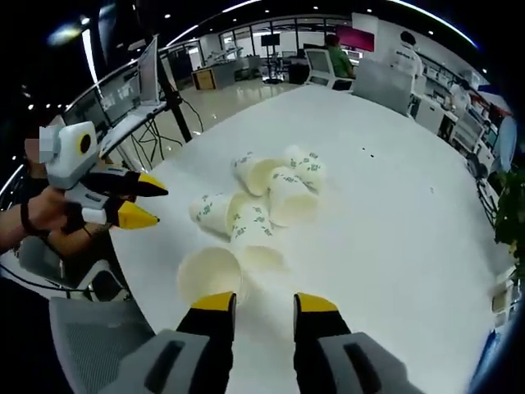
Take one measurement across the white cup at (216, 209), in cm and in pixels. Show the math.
Physical size ≈ 5.8 cm
Opposite edges: (210, 229), (222, 194)
Size in the image = √((222 − 210)² + (229 − 194)²) = 37 px
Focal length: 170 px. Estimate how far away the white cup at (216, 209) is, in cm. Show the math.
Distance from the camera = focal length × physical size ÷ size in the image = 170 × 5.8 ÷ 37 = 26.6 cm
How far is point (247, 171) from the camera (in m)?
0.292
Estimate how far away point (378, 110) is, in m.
0.593
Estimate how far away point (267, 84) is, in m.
3.395
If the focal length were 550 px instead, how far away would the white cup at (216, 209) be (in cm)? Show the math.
Distance from the camera = focal length × physical size ÷ size in the image = 550 × 5.8 ÷ 37 = 86.2 cm
